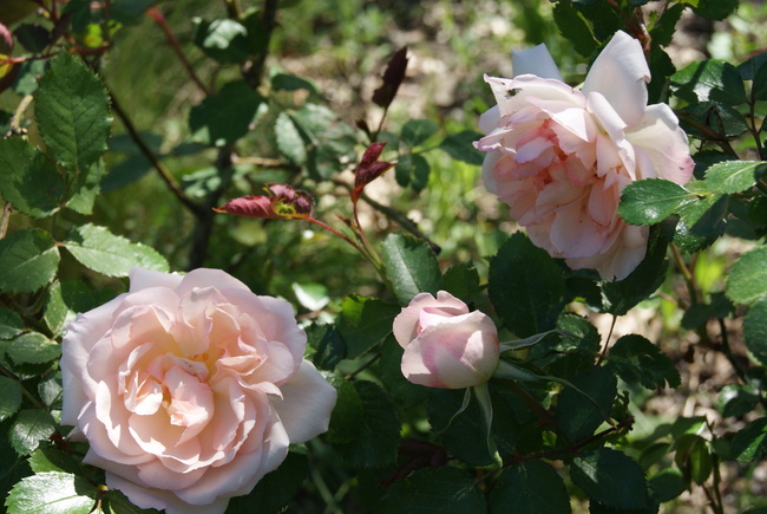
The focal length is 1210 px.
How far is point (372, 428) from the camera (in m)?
0.458
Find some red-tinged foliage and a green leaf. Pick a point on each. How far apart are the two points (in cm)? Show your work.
Red-tinged foliage: at (271, 205), depth ≈ 44.8 cm
Green leaf: at (72, 112), depth ≈ 47.6 cm
Gap in the image plane ≈ 8.9 cm
Depth gap = 47.6 - 44.8 = 2.8 cm
Distance = √(gap in the image plane² + depth gap²) = √(8.9² + 2.8²) = 9.3 cm
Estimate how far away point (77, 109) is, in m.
0.476
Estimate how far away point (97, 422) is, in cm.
40.0
